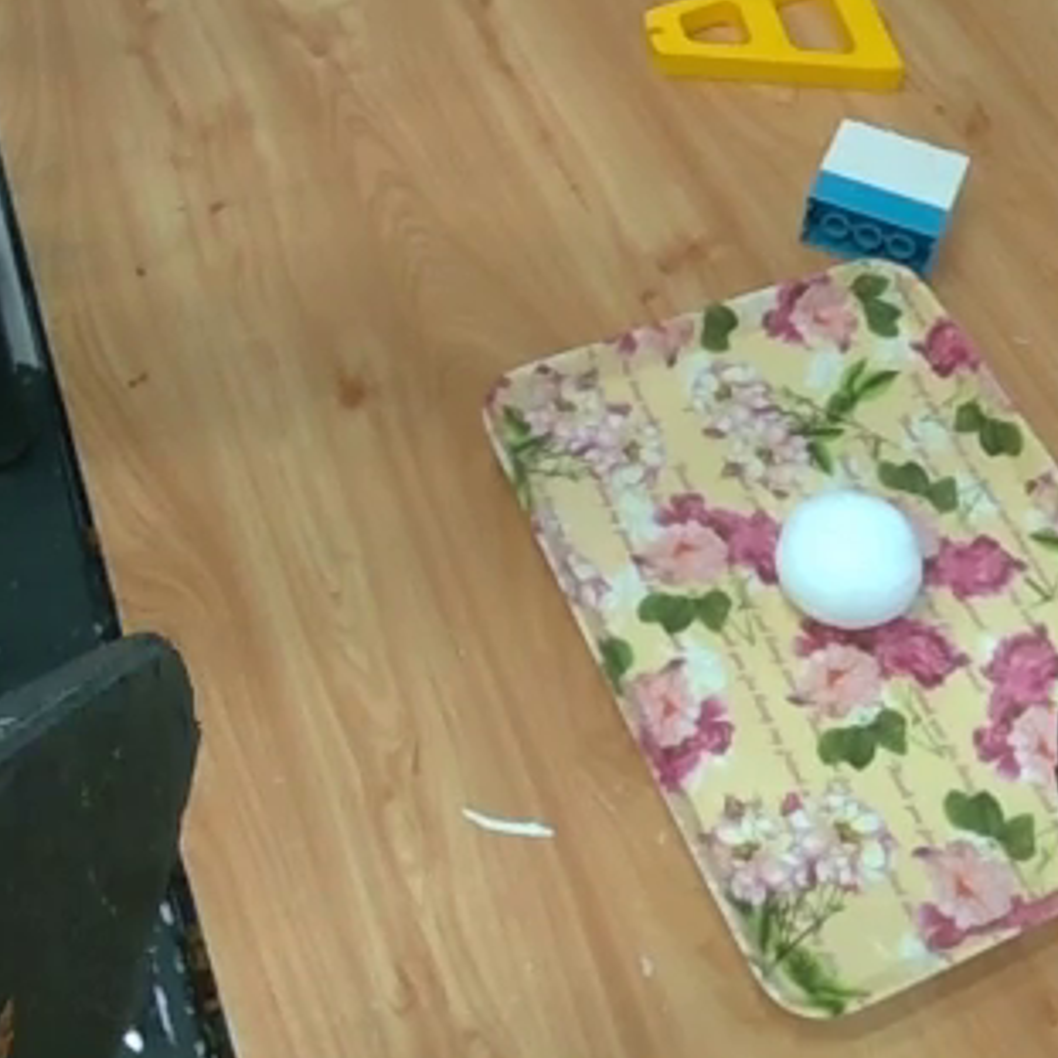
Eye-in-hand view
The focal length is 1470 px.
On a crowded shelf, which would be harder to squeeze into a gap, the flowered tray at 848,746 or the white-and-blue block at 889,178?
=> the flowered tray
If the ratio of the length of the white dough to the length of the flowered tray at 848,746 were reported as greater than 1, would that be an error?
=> yes
